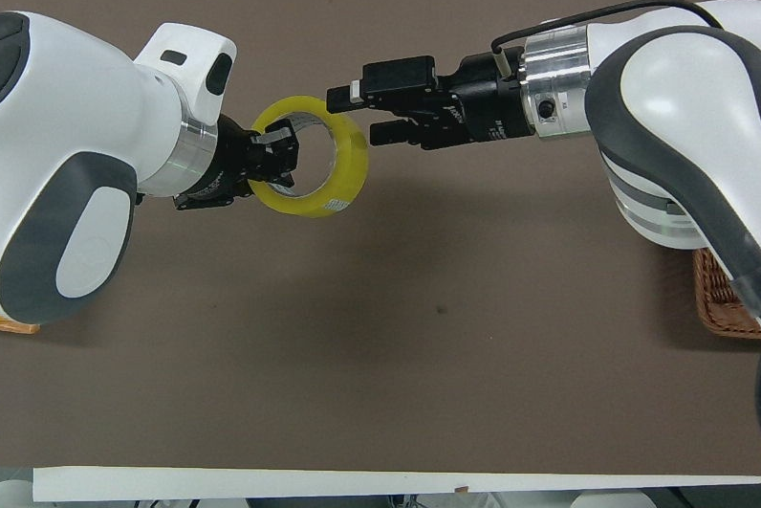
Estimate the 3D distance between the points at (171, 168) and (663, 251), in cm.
67.7
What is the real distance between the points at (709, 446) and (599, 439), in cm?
13.7
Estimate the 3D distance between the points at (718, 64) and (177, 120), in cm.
32.6
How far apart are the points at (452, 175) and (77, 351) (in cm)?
52.9
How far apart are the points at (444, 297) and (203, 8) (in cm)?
49.4
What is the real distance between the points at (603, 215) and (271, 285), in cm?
43.7
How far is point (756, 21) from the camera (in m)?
0.444
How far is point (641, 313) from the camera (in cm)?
84.2
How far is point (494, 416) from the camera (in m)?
0.822
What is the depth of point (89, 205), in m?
0.373
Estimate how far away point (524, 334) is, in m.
0.839
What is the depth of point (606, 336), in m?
0.839
